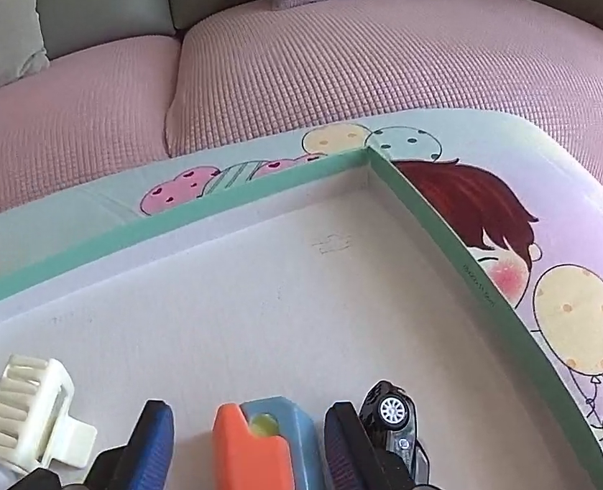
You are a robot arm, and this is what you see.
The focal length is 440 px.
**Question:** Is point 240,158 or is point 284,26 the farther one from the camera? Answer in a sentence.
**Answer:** The more distant is point 284,26.

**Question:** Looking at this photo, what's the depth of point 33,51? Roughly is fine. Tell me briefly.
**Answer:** 26in or so.

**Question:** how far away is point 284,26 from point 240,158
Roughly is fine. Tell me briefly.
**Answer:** Somewhere around 13in.

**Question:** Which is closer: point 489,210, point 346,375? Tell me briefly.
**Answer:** point 346,375

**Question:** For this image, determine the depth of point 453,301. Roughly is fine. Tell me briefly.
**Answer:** Around 9in.

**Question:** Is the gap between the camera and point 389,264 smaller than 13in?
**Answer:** Yes

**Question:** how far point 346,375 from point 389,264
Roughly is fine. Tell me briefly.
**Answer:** About 3in.

